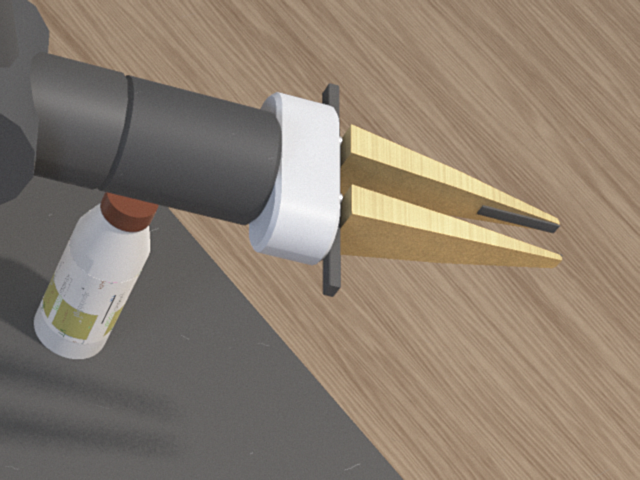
Could you figure out which of the bottle at [95, 276] and the point at [505, 414] is farther away?
The point at [505, 414]

Quick check: how far is the point at [532, 122] from the bottle at [95, 276]?
4.9 ft

If I drew a straight line from the point at [616, 274] to the point at [267, 250], how long would it be?
5.2 ft

Range to the point at [532, 122]?
9.2 ft

